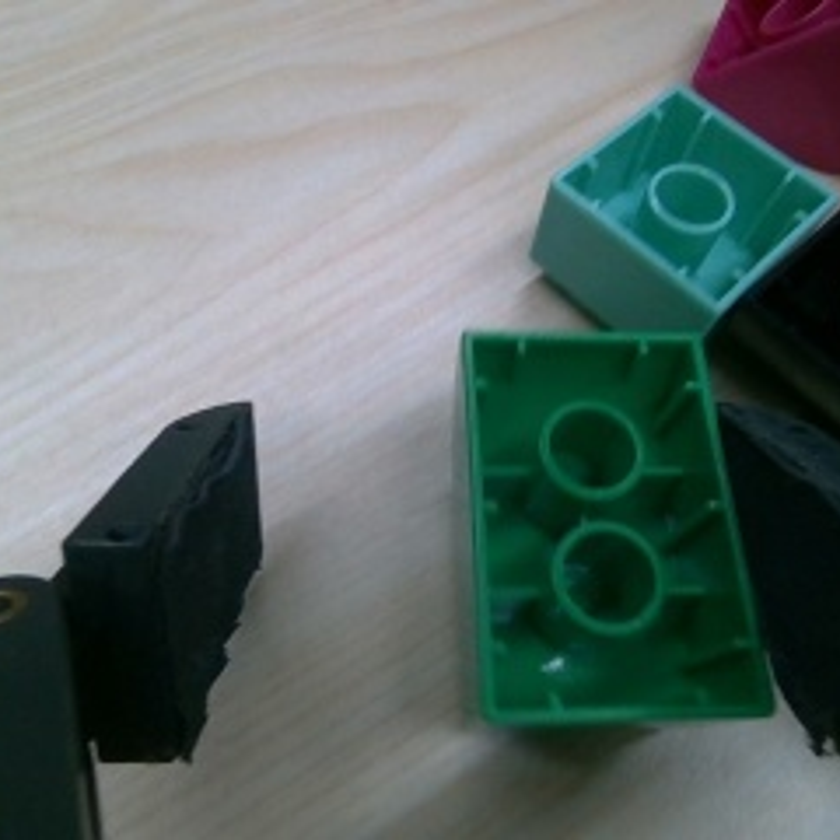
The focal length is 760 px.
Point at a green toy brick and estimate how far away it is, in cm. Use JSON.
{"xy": [680, 204], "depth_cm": 12.0}
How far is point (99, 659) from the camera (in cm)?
6.9
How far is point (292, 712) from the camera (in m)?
0.102
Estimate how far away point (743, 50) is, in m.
0.145
